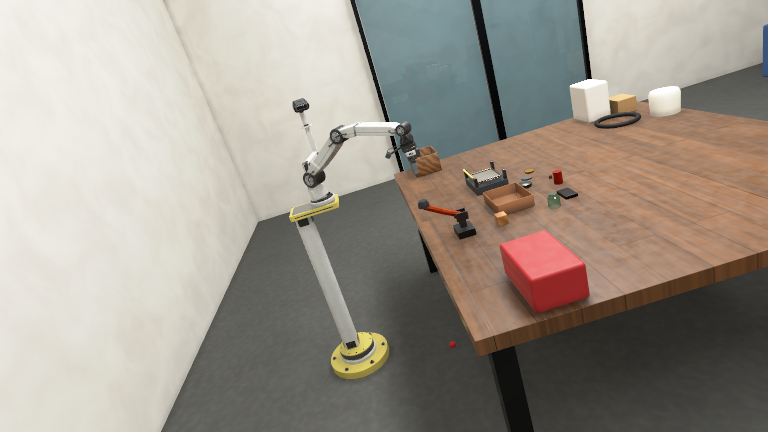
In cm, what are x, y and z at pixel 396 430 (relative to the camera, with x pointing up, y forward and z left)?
(-103.4, 216.1, -6.0)

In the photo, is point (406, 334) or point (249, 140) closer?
point (406, 334)

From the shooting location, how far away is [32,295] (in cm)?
205.6

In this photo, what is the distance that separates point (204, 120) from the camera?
5.129m

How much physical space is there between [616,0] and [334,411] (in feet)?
18.798

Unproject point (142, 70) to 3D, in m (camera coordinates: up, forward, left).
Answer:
(1.276, 3.933, 2.119)

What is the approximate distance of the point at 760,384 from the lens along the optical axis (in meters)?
1.838

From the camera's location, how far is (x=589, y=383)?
82.13 inches

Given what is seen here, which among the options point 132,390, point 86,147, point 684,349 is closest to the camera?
point 684,349

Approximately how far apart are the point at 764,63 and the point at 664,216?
531.4 centimetres

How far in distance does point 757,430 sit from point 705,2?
5.863 m

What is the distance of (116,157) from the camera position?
3.098 m

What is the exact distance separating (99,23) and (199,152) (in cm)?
149.5

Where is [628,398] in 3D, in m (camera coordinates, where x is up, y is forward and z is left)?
(-0.796, 1.956, -1.067)

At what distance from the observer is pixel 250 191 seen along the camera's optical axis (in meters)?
5.832

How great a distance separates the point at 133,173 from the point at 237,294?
4.619 feet

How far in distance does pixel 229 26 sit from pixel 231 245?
2.532 m

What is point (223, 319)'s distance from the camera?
3.724 m

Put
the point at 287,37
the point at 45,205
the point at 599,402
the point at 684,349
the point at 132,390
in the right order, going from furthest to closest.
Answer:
the point at 287,37
the point at 132,390
the point at 45,205
the point at 684,349
the point at 599,402

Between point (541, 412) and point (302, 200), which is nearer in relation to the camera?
point (541, 412)

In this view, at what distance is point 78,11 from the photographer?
3.200 meters

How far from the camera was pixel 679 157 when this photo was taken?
2133 mm

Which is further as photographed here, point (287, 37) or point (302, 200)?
point (302, 200)
